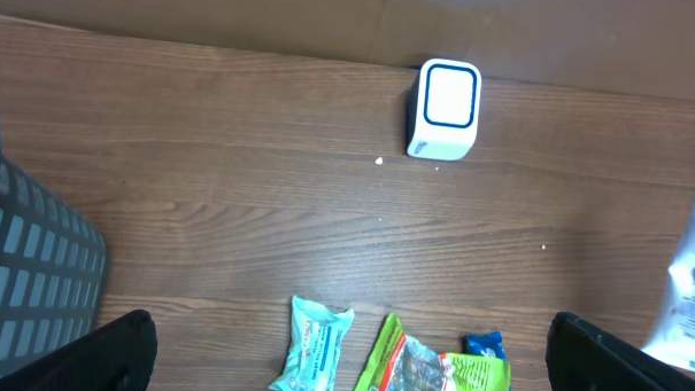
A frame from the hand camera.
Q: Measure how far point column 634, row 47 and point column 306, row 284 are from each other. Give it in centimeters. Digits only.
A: 59.6
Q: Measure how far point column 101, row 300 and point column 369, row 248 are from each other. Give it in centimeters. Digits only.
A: 33.8
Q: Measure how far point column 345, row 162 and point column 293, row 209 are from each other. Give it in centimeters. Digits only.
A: 10.3
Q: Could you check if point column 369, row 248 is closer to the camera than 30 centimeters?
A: no
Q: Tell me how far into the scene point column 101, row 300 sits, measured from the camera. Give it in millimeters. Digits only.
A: 443
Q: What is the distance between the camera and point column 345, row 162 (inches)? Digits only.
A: 21.6
